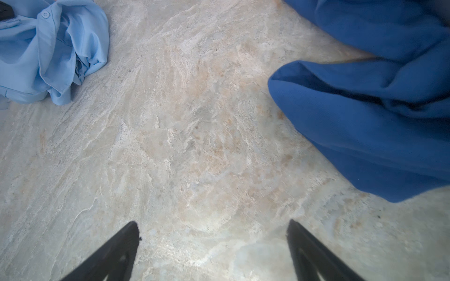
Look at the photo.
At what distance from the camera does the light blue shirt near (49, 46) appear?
12.2 inches
